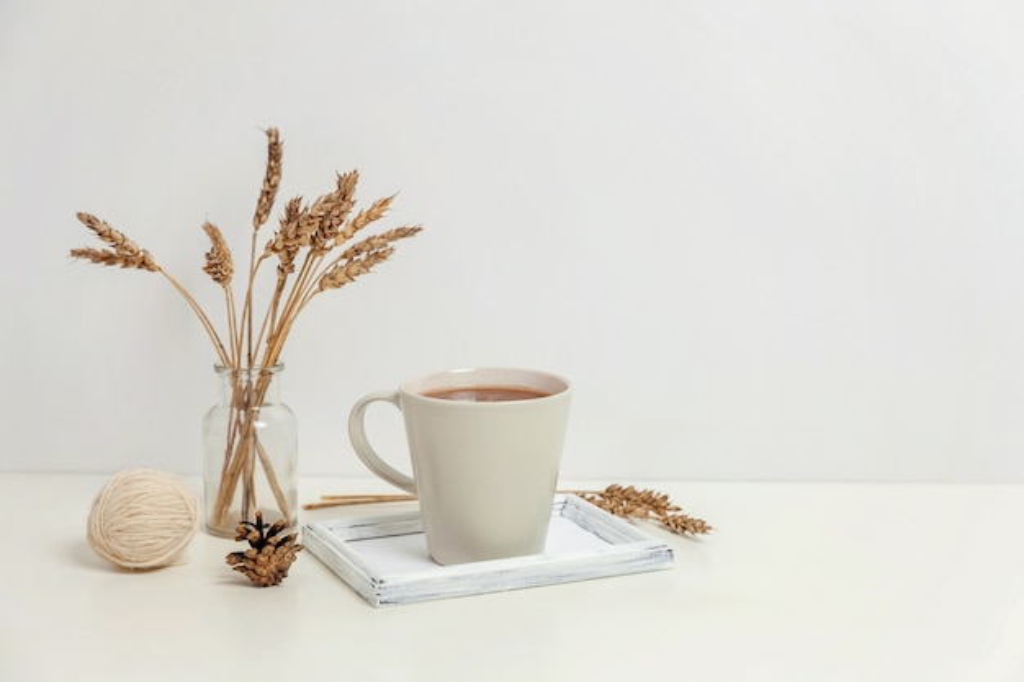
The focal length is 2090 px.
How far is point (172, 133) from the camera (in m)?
1.241
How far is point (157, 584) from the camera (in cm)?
106.0
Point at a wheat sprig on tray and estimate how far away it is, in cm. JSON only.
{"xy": [601, 499], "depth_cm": 118.7}
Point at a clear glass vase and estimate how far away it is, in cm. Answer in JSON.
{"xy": [249, 452], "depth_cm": 114.7}
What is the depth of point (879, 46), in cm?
125.8
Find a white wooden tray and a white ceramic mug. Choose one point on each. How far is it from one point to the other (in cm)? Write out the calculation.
White wooden tray: at (417, 578), depth ≈ 103.2 cm
White ceramic mug: at (476, 458), depth ≈ 105.2 cm
Offset in the image plane ≈ 6.5 cm
Depth offset = 105.2 − 103.2 = 2.0 cm
Total distance = √(offset in the image plane² + depth offset²) = √(6.5² + 2.0²) = 6.8 cm
